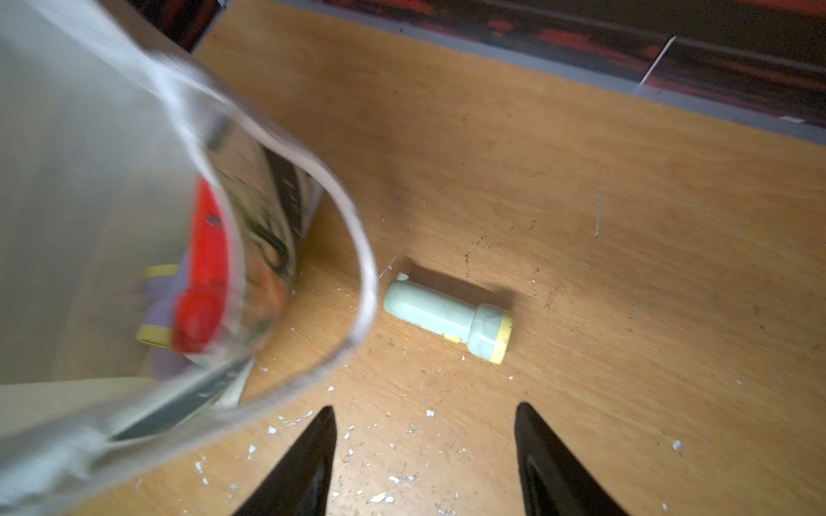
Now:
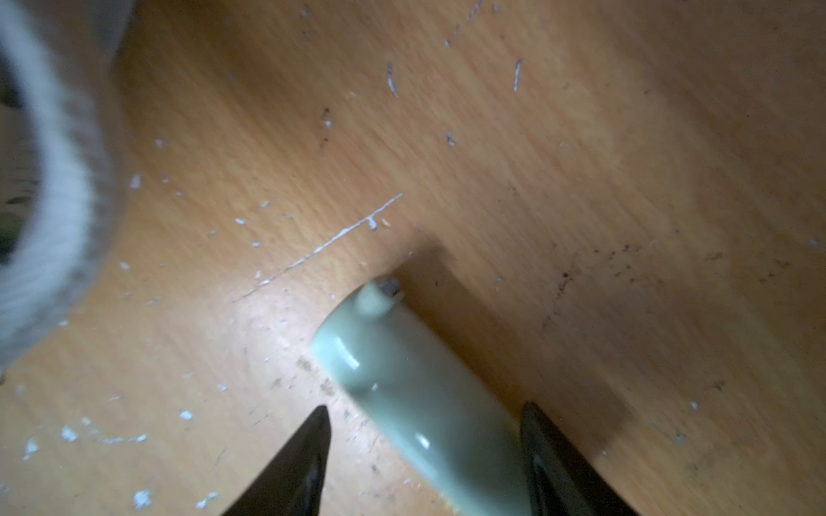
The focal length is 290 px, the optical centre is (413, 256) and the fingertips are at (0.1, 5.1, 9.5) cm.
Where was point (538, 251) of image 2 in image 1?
[453, 251]
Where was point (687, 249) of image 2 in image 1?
[501, 230]
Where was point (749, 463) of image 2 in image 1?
[565, 294]
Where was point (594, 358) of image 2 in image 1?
[489, 280]
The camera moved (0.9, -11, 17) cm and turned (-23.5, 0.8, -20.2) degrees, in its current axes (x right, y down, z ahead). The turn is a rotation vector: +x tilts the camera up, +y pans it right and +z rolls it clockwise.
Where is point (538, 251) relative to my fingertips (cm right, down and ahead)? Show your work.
Match in image 1: (453, 251)
Lens distortion: small
Corrected for the turn = (453, 251) rotated by (23.5, -0.8, 20.2) degrees = (474, 142)
Parallax in y = 142 - 251 = -109 px
Pixels from centre = 142 - 256 = -114 px
Depth = (focal length * move down - pixels from centre * move ahead) / parallax = (290 * (-11) - (-114) * 17) / (-109) = (-3190 - (-1938)) / (-109) = -1252 / (-109) = 11.5 cm
Right of the camera = (x - centre x) * depth / focal length = (538 - 413) * 11.5 / 290 = 5.0 cm
Down from the camera = (y - centre y) * depth / focal length = (251 - 256) * 11.5 / 290 = -0.2 cm
From the fingertips = (right, down, depth) - fingertips = (5.0, -0.2, 11.5) - (0.1, 5.1, 9.5) = (4.9, -5.3, 2.0) cm
Between the fingers? no
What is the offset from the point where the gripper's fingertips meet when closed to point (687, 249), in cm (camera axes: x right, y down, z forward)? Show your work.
Match in image 1: (501, 230)
Lens distortion: small
Corrected for the turn = (501, 230) rotated by (23.5, -0.8, 20.2) degrees = (532, 138)
Parallax in x = 532 - 687 = -155 px
Pixels from centre = 532 - 413 = 119 px
Depth = (focal length * move right - pixels from centre * move ahead) / parallax = (290 * 0.9 - 119 * 17) / (-155) = (261 - 2023) / (-155) = -1762 / (-155) = 11.4 cm
Right of the camera = (x - centre x) * depth / focal length = (687 - 413) * 11.4 / 290 = 10.8 cm
Down from the camera = (y - centre y) * depth / focal length = (249 - 256) * 11.4 / 290 = -0.3 cm
From the fingertips = (right, down, depth) - fingertips = (10.8, -0.3, 11.4) - (0.1, 5.1, 9.5) = (10.7, -5.4, 1.9) cm
Between the fingers? no
